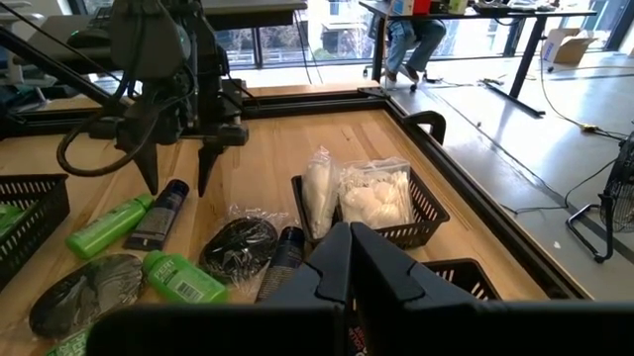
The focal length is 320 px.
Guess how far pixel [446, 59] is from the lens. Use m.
Its depth is about 3.594 m.
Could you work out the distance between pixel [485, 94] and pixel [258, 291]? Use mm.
I'd say 3267 mm.
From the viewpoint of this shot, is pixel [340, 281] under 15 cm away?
yep
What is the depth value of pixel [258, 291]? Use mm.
About 325 mm.
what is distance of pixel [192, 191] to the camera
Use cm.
It's about 45.7 cm away.
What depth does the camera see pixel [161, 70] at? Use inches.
It's roughly 12.0 in from the lens.
